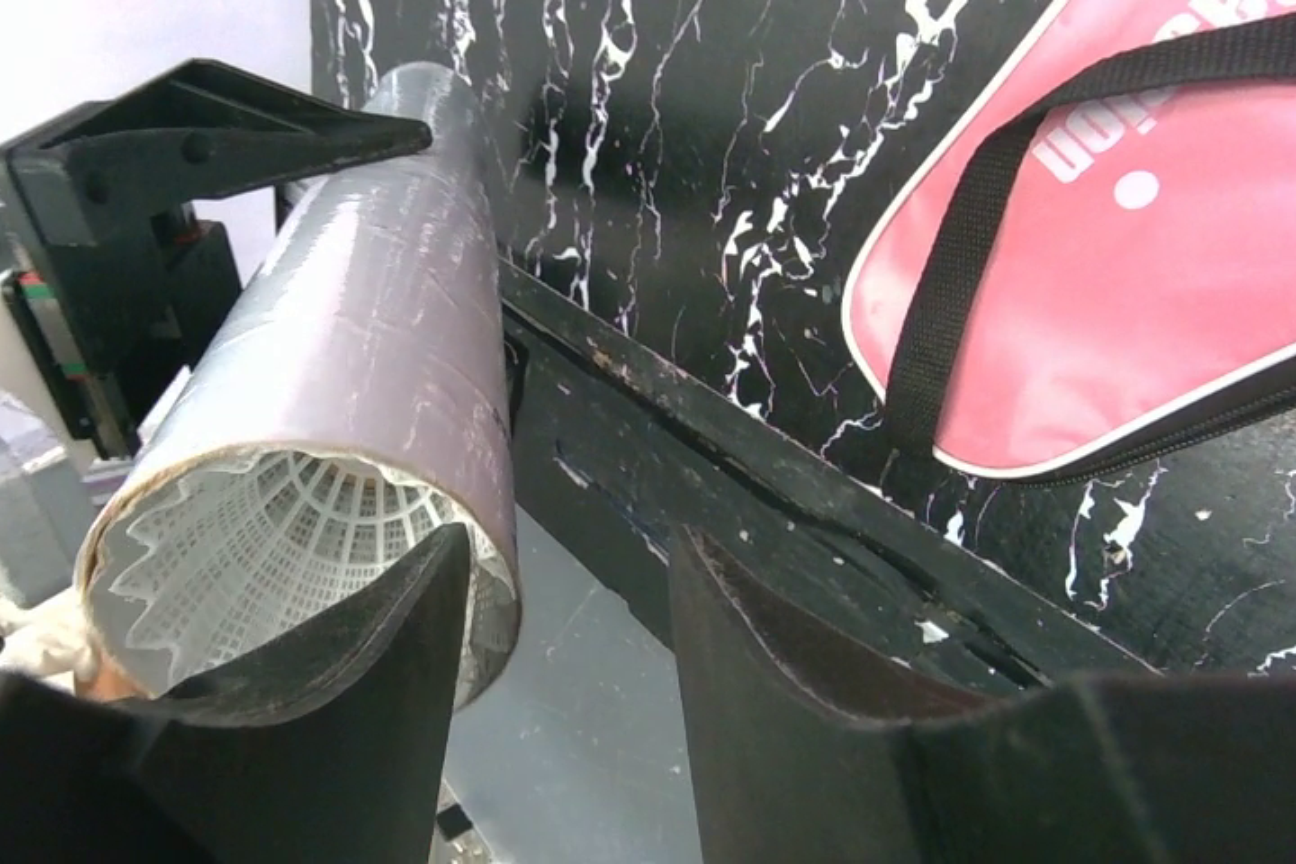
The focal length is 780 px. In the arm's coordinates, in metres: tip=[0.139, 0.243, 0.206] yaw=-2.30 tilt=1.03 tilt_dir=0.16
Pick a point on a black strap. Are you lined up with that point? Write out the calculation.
Black strap: pixel (1284, 45)
Going straight down, the gripper lands at: (995, 408)
Offset right in the image ~ 0.050 m
Offset up in the image ~ 0.100 m
Image right, in the arm's axes = (cos(yaw), sin(yaw)) = (cos(-2.30), sin(-2.30)) = (-0.666, -0.746)
Image up, in the arm's axes = (-sin(yaw), cos(yaw)) = (0.746, -0.666)
Move = offset right * image right + offset up * image up = 0.050 * (-0.666, -0.746) + 0.100 * (0.746, -0.666) = (0.041, -0.104) m
New position = tip + move = (0.139, 0.243) + (0.041, -0.104) = (0.180, 0.139) m
Length of the move = sqrt(0.041**2 + (-0.104)**2) = 0.112 m
Lined up (within 0.02 m)? 0.112 >= 0.02, so no
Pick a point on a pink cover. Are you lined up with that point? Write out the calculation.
Pink cover: pixel (1156, 288)
Going straight down, the gripper lands at: (995, 408)
Offset right in the image ~ 0.036 m
Offset up in the image ~ 0.041 m
Image right, in the arm's axes = (cos(yaw), sin(yaw)) = (cos(-2.30), sin(-2.30)) = (-0.666, -0.746)
Image up, in the arm's axes = (-sin(yaw), cos(yaw)) = (0.746, -0.666)
Move = offset right * image right + offset up * image up = 0.036 * (-0.666, -0.746) + 0.041 * (0.746, -0.666) = (0.007, -0.054) m
New position = tip + move = (0.139, 0.243) + (0.007, -0.054) = (0.146, 0.189) m
Length of the move = sqrt(0.007**2 + (-0.054)**2) = 0.054 m
Lined up (within 0.02 m)? 0.054 >= 0.02, so no
